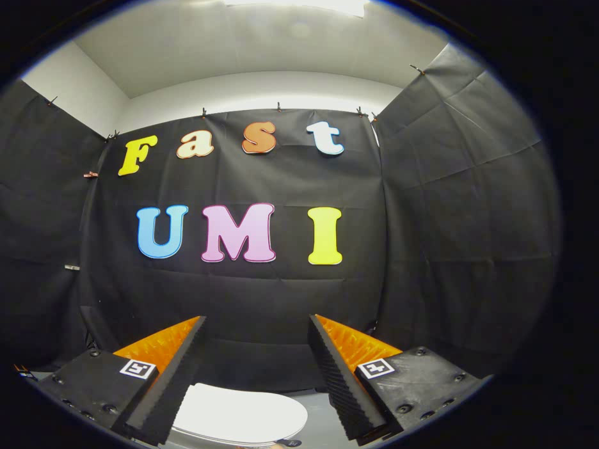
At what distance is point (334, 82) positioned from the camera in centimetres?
139.1

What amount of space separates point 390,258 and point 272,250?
0.574 meters

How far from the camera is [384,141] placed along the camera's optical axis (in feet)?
3.479

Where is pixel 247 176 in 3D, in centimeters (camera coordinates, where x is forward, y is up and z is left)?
(102.7, 28.8, 26.5)

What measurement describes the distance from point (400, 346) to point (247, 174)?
4.198ft

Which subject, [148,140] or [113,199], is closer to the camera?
[113,199]

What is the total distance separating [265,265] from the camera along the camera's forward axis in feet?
3.059

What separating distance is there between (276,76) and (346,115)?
85.0 centimetres

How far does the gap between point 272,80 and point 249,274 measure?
68.93 inches

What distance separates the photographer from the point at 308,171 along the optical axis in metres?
1.056

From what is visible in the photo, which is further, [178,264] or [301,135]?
[301,135]

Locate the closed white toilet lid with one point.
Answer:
[240, 414]

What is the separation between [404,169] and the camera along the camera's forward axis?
92.0cm

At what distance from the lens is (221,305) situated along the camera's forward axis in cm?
88.6

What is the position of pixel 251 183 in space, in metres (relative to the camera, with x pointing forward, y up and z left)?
(1.018, 0.241, 0.242)

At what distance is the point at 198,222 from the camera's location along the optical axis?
3.132 ft

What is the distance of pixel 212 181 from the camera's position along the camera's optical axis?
101.0cm
